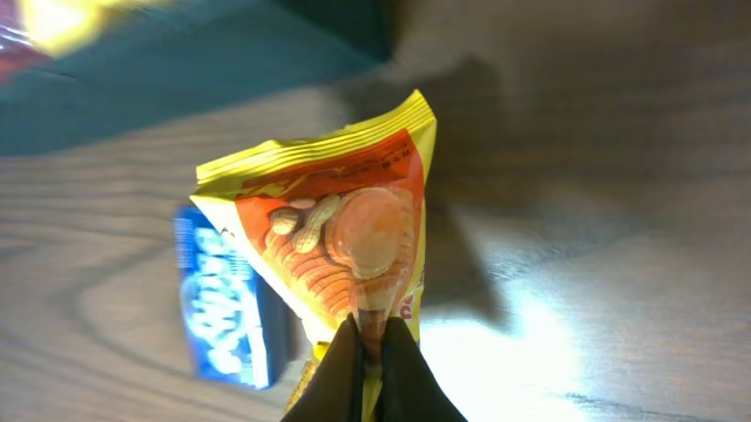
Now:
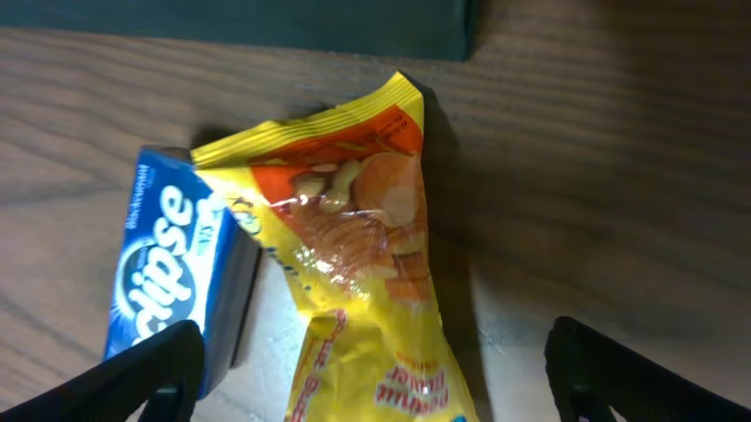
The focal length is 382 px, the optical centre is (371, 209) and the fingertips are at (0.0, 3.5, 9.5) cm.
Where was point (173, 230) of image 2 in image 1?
[211, 260]
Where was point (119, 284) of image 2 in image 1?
[185, 312]
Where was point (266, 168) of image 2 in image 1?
[249, 199]
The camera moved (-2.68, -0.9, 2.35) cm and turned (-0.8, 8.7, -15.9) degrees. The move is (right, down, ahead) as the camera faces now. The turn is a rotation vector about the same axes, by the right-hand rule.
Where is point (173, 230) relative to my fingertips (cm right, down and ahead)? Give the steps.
Same point in image 1: (211, 260)
Lens distortion: small
Without the rotation = (211, 260) rotated by (0.8, -8.7, 15.9) degrees = (130, 201)
Parallax in x = 130 - 173 = -43 px
Pixels from centre = 130 - 371 = -241 px
Depth = (focal length · move right - pixels from centre · move ahead) / parallax = (382 · (-2.68) - (-241) · 2.35) / (-43) = (-1023.76 - (-566.35)) / (-43) = -457.41 / (-43) = 10.6 cm
Right of the camera = (x - centre x) · depth / focal length = (173 - 371) · 10.6 / 382 = -5.5 cm
Down from the camera = (y - centre y) · depth / focal length = (230 - 209) · 10.6 / 382 = 0.6 cm
From the fingertips = (right, down, depth) - fingertips = (-5.5, 0.6, 10.6) - (0.0, 3.5, 9.5) = (-5.5, -2.9, 1.1) cm
Between the fingers? no
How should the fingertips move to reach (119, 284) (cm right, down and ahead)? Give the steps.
Same point in image 1: (185, 312)
Lens distortion: small
Without the rotation = (185, 312) rotated by (0.8, -8.7, 15.9) degrees = (85, 248)
Parallax in y = 248 - 284 = -36 px
Pixels from centre = 248 - 209 = 39 px
Depth = (focal length · move down - pixels from centre · move ahead) / parallax = (382 · (-0.9) - 39 · 2.35) / (-36) = (-343.8 - 91.65) / (-36) = -435.45 / (-36) = 12.1 cm
Right of the camera = (x - centre x) · depth / focal length = (119 - 371) · 12.1 / 382 = -8.0 cm
Down from the camera = (y - centre y) · depth / focal length = (284 - 209) · 12.1 / 382 = 2.4 cm
From the fingertips = (right, down, depth) - fingertips = (-8.0, 2.4, 12.1) - (0.0, 3.5, 9.5) = (-8.0, -1.1, 2.6) cm
Between the fingers? no
